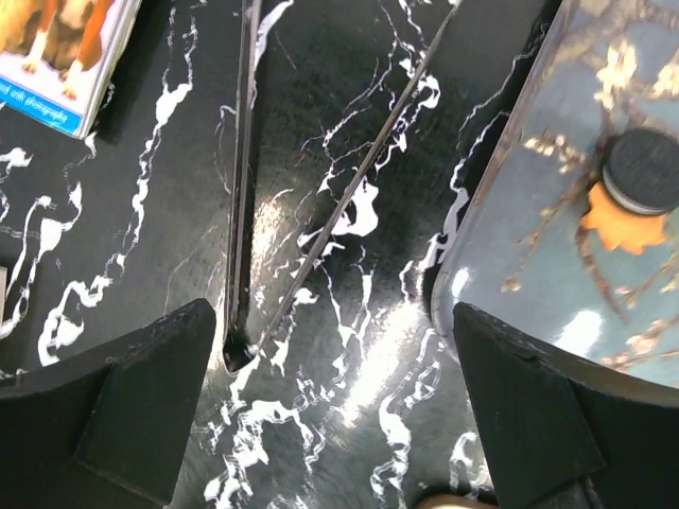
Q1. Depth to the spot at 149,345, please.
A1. About 9.9 cm.

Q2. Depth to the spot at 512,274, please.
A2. About 24.0 cm.

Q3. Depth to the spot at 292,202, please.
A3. About 24.3 cm.

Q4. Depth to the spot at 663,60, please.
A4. About 22.1 cm.

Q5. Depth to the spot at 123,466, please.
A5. About 8.8 cm.

